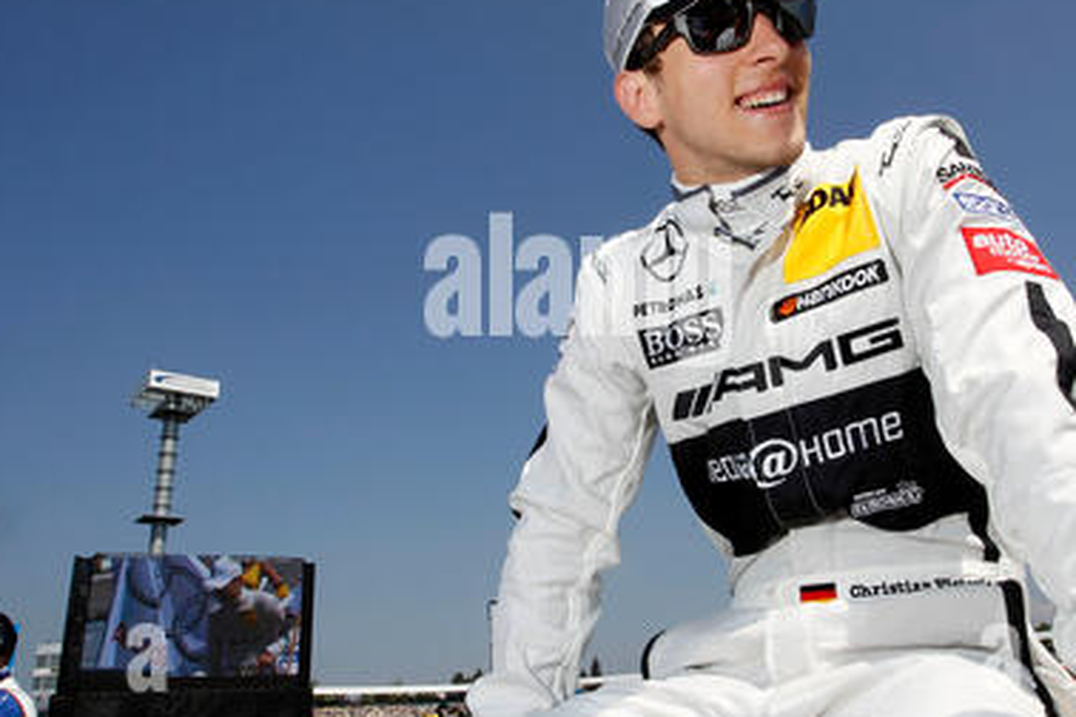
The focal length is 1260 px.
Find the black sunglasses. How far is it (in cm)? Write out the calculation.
Pixel: (730, 24)
Edges: (633, 49), (815, 4)
Apparent size = √((815 − 633)² + (49 − 4)²) = 187 px
Real size ≈ 20.6 cm
Depth = focal length × real size ÷ apparent size = 1260 × 20.6 ÷ 187 = 138.8 cm
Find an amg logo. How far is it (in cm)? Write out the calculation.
Pixel: (784, 365)
Edges: (673, 408), (900, 331)
Apparent size = √((900 − 673)² + (408 − 331)²) = 240 px
Real size ≈ 22.4 cm
Depth = focal length × real size ÷ apparent size = 1260 × 22.4 ÷ 240 = 117.6 cm
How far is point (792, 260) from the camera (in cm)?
124.4
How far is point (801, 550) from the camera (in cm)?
116.4
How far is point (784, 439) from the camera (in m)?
1.187
